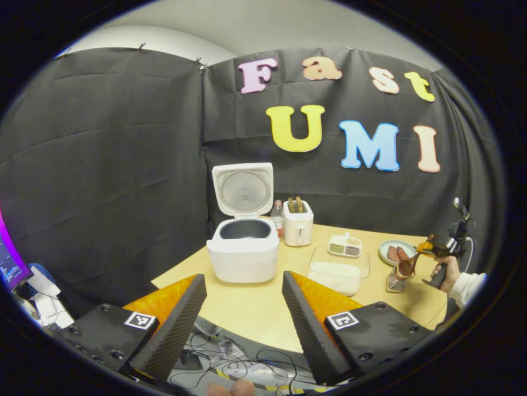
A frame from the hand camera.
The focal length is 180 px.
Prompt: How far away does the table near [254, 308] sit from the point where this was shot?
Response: It's 47.4 centimetres away.

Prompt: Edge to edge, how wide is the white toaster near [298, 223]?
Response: That'd be about 14.3 centimetres.

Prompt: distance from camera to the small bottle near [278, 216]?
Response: That's 84.7 centimetres.

